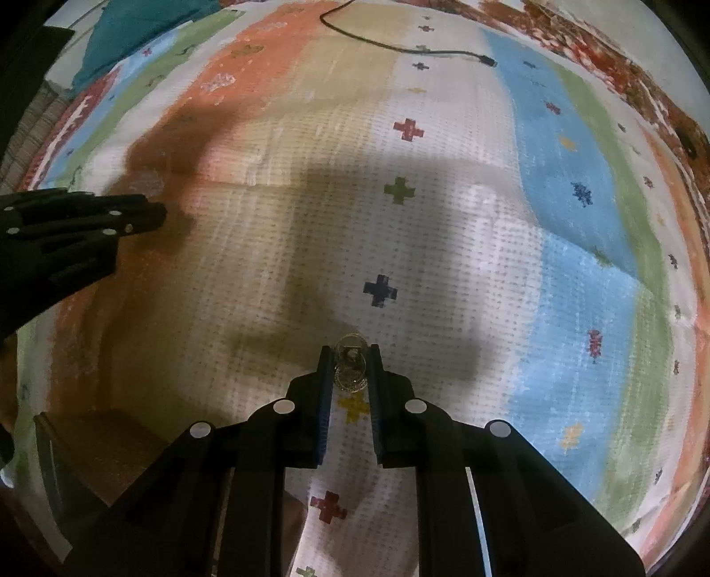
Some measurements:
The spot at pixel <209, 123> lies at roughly 6.4 in from the camera.
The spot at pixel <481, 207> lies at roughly 5.2 in from the camera.
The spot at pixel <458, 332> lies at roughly 4.8 in from the camera.
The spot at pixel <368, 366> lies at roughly 4.3 in from the camera.
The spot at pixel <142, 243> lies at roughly 5.5 in from the camera.
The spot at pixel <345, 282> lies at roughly 5.2 in from the camera.
